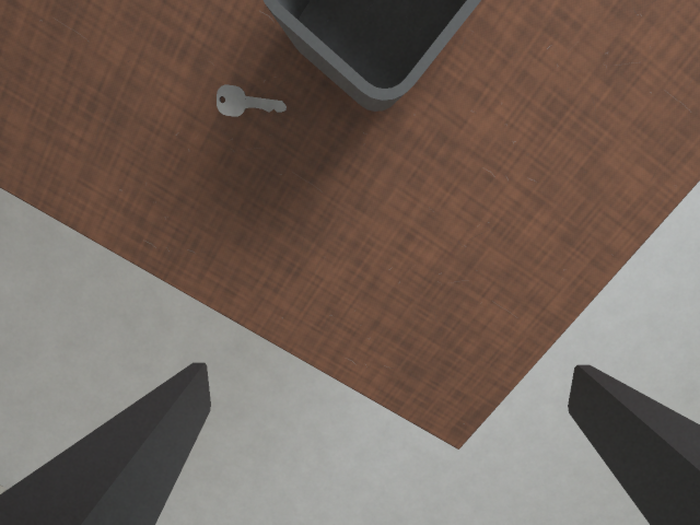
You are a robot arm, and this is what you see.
required TCP move to reach the key	left: 3.1 inches; up: 3.4 inches; forward: 7.1 inches
distance from fingertips to the spot at x=631, y=27	10.7 inches
forward end effector travel left to the spot at x=432, y=295	7.2 inches
offset from gripper axis to the spot at x=627, y=118	right: 6.5 inches; up: 3.0 inches
